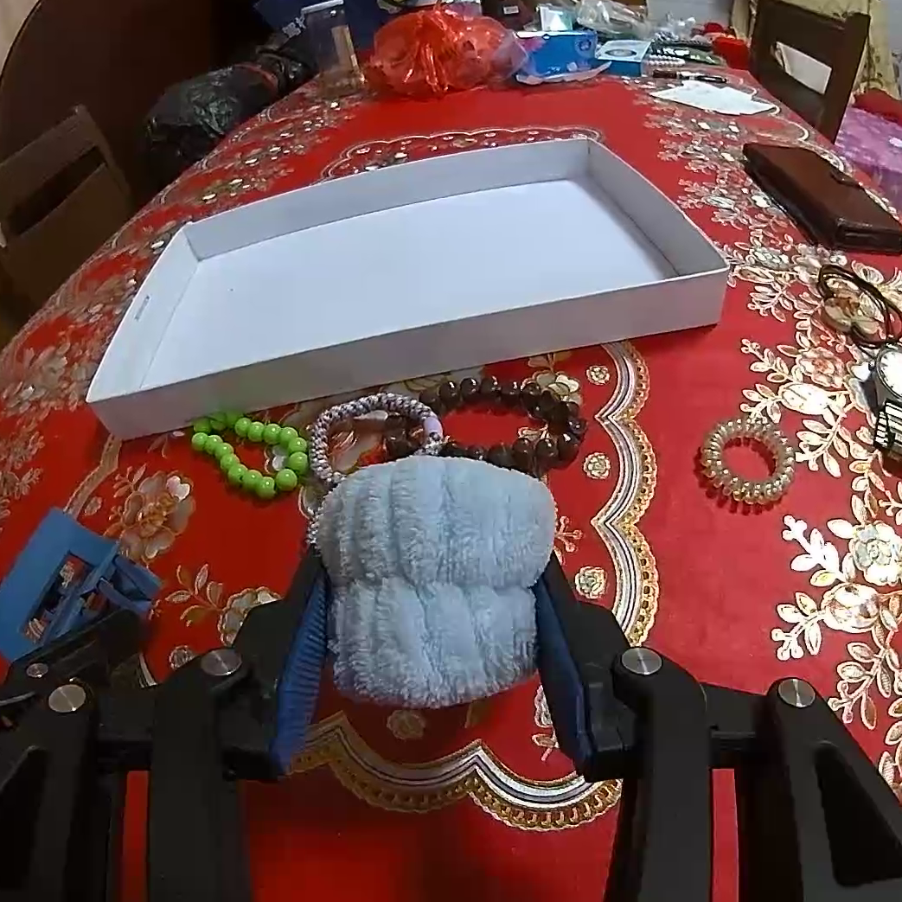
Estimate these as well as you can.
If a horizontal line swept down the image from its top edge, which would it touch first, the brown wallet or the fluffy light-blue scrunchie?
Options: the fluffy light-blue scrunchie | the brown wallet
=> the brown wallet
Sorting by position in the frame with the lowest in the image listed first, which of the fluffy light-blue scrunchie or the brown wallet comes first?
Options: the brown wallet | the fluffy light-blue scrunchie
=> the fluffy light-blue scrunchie
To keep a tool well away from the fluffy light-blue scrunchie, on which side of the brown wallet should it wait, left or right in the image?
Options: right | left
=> right
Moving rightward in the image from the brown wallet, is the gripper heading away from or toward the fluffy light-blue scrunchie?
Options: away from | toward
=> away from
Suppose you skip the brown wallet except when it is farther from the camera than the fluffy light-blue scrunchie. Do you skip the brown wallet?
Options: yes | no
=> no
